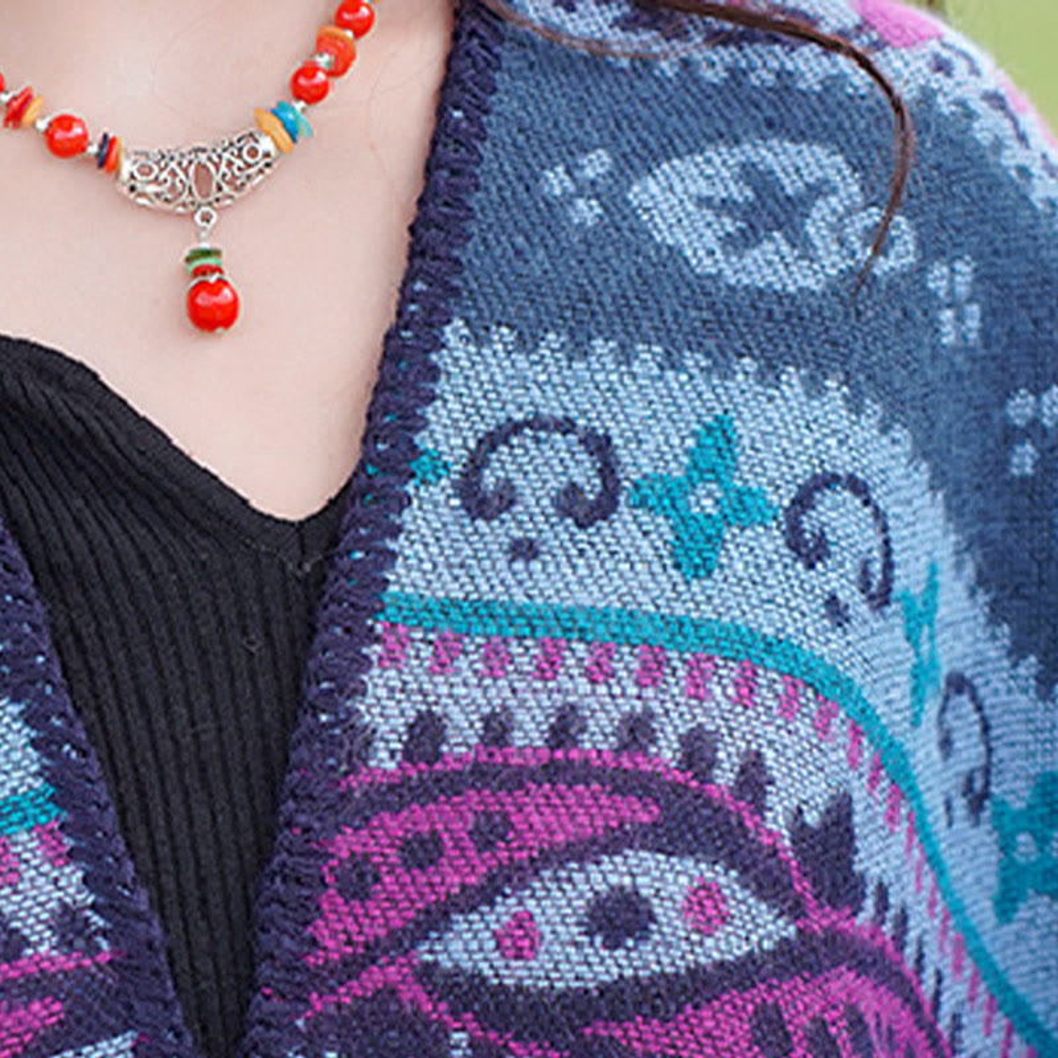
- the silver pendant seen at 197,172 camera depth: 79.3 centimeters
